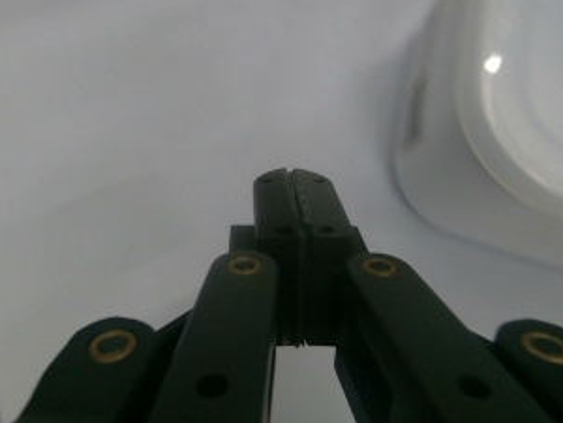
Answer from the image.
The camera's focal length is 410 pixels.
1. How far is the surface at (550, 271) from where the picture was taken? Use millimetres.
Looking through the camera, the surface at (550, 271) is about 168 mm away.
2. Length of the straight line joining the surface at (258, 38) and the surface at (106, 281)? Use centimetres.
Measured in 3D, the distance from the surface at (258, 38) to the surface at (106, 281) is 11.1 cm.
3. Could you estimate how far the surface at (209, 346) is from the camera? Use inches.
Relative to the camera, the surface at (209, 346) sits at a depth of 2.3 in.
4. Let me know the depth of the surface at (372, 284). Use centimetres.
The surface at (372, 284) sits 7.4 cm from the camera.
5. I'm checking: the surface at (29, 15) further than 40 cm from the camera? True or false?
False.
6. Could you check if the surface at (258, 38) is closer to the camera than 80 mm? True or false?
False.
